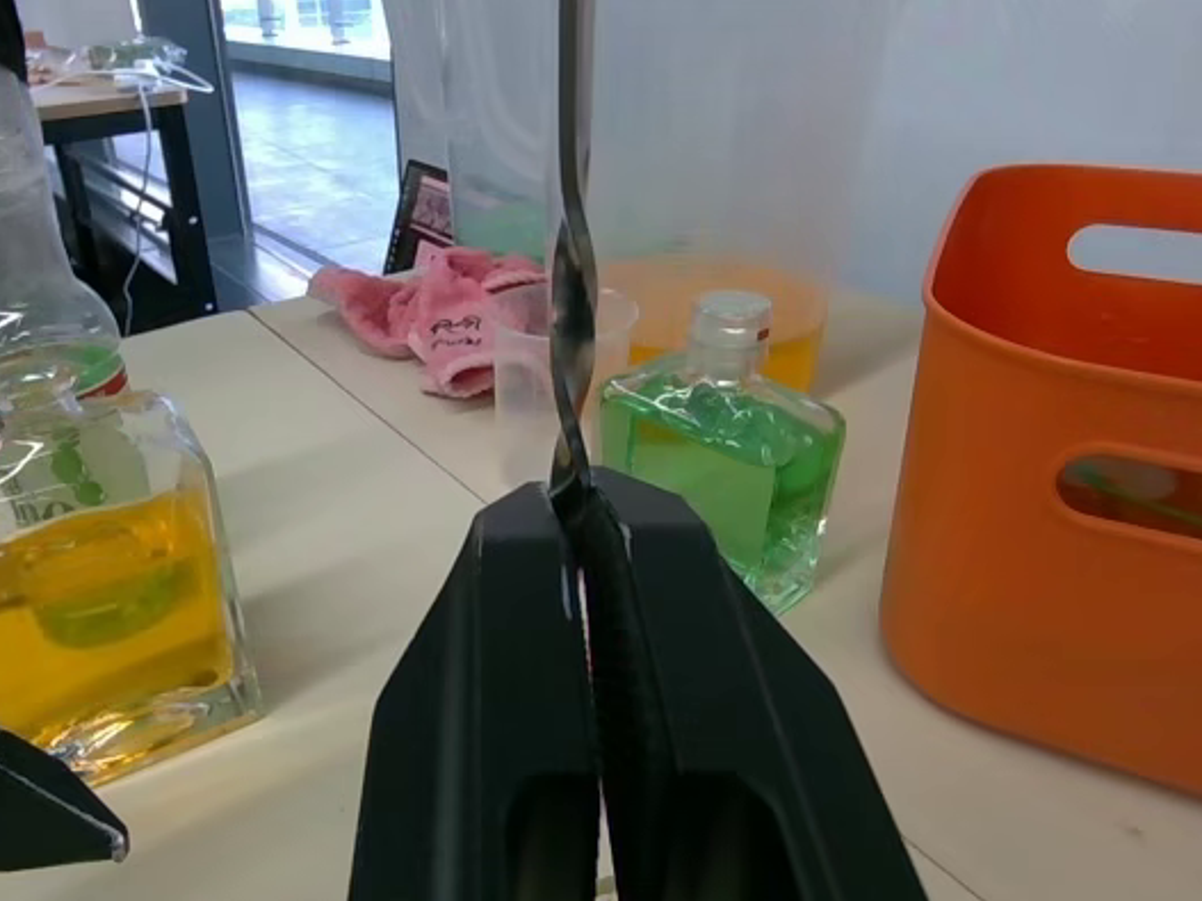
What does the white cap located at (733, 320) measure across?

About 1.1 inches

